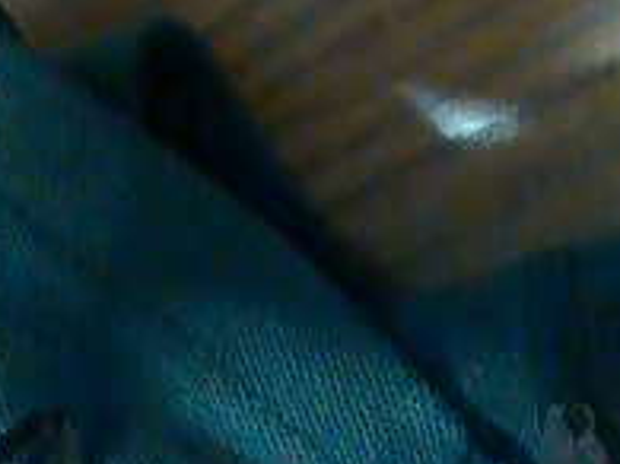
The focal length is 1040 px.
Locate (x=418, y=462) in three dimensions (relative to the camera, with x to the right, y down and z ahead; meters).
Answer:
(0.012, 0.025, 0.119)

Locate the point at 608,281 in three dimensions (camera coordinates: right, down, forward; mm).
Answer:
(34, 5, 120)

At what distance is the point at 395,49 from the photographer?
4.61 inches

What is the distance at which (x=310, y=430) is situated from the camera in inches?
4.69

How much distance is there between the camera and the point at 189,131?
0.396 feet

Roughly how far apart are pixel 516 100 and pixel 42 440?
0.063 metres

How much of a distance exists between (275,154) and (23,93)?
3.1 centimetres

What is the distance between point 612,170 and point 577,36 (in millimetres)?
16

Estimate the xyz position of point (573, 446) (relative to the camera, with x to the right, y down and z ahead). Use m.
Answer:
(0.022, 0.018, 0.089)

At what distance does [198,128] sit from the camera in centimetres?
12.2

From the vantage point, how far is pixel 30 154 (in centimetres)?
11.4

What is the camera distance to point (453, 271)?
0.128 metres

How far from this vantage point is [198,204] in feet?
0.376

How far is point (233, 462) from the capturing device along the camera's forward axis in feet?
0.397

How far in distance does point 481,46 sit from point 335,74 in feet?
0.057

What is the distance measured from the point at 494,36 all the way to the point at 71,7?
50 millimetres

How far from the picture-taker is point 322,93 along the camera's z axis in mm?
121
